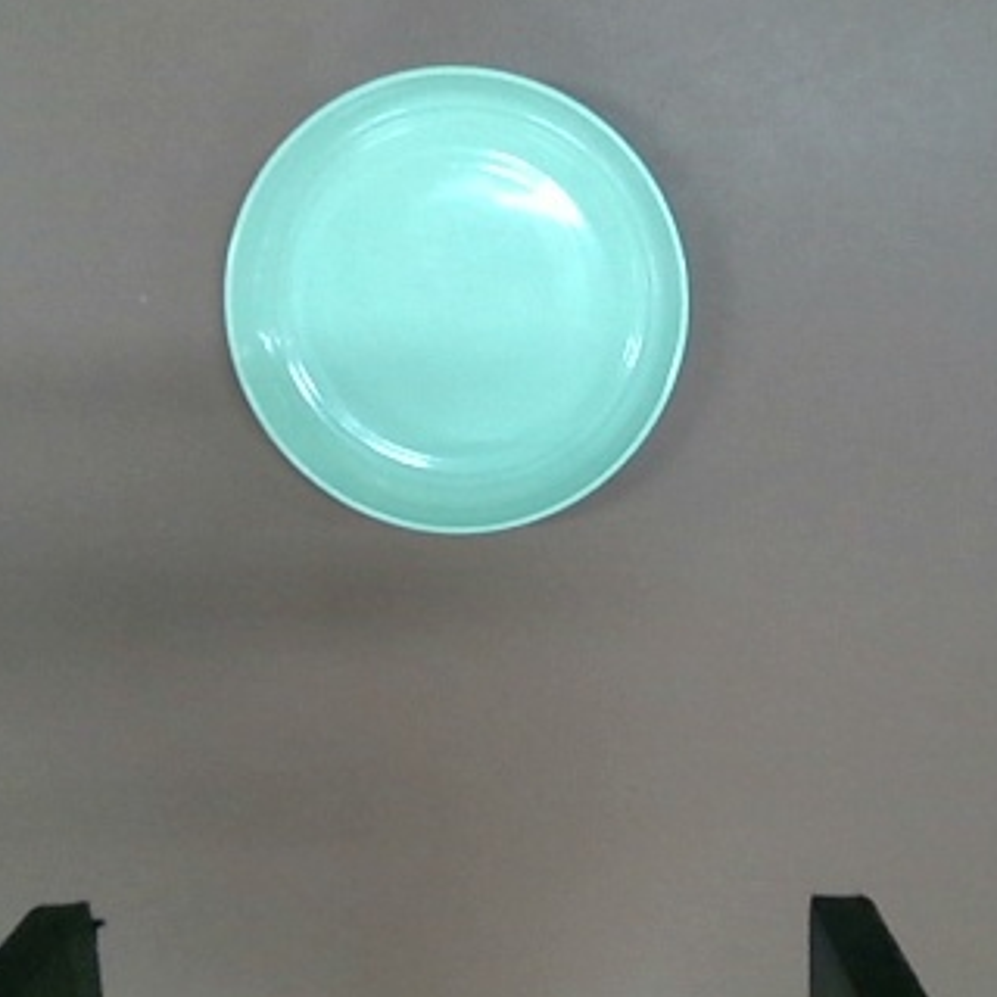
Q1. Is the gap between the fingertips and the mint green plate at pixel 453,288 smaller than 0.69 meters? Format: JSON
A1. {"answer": true}

